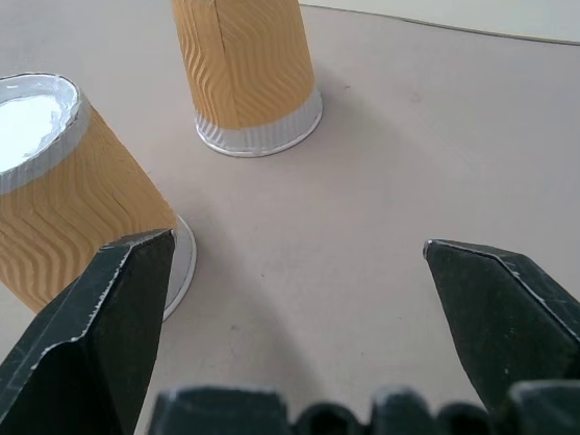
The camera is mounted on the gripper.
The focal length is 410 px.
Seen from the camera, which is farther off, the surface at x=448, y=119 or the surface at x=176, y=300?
It's the surface at x=448, y=119.
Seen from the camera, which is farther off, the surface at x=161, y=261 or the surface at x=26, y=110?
It's the surface at x=26, y=110.
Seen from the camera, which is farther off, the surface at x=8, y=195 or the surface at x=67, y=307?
It's the surface at x=8, y=195.
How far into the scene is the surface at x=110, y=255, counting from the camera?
Roughly 2.9 inches from the viewpoint.
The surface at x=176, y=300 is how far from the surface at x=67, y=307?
I'd say 4.1 inches.
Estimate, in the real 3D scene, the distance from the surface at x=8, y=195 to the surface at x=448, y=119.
Close to 7.9 inches.
